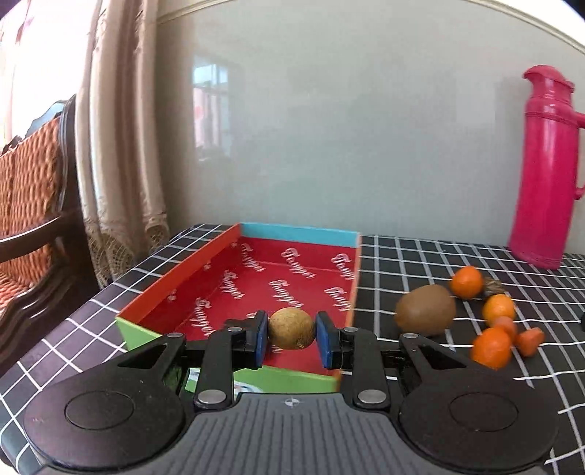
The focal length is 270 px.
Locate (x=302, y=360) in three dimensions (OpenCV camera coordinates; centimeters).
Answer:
(0.9, 9.5, 22.5)

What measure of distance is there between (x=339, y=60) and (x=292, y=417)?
562 mm

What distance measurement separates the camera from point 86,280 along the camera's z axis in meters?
0.582

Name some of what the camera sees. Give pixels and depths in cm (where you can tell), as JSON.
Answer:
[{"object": "small yellowish-brown kiwi", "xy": [291, 328], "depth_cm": 13.1}, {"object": "open box", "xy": [176, 289], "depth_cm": 25.5}, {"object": "curtain", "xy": [124, 146], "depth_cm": 50.0}, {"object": "wooden chair", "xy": [40, 205]}]

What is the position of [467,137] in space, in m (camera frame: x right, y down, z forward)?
(0.343, -0.224, 0.421)

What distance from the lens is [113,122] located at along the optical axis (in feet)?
1.477

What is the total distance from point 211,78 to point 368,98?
13.39 inches

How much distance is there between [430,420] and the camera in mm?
47

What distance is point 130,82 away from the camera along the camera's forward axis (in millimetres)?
446

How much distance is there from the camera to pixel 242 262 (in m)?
0.395

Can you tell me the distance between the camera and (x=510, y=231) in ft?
1.489

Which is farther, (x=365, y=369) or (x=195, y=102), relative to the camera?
(x=195, y=102)

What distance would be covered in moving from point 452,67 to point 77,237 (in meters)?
0.938

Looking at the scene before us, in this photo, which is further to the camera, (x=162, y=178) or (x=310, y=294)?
(x=162, y=178)

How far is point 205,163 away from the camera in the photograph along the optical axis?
0.578 meters

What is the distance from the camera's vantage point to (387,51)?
39.8 centimetres

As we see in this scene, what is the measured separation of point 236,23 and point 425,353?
0.662 metres

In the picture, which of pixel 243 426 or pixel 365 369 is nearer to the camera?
pixel 243 426
